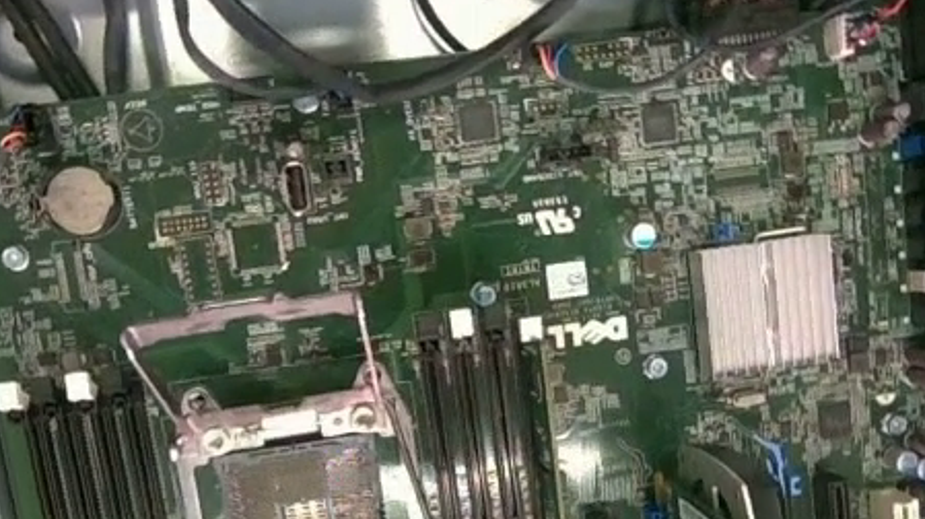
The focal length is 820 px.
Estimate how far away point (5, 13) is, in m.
0.249
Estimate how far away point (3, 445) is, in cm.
25.7
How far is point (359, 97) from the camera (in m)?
0.234
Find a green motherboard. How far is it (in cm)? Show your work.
Pixel: (507, 239)
Opposite edges: (3, 447), (912, 383)
Span in pixels = √((912 - 3)² + (447 - 383)²) = 911 px
True span ≈ 30.5 cm
Distance from the camera = focal length · true span / span in pixels = 820 · 30.5 / 911 = 27.5 cm
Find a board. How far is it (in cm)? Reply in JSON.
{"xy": [530, 198], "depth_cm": 26.3}
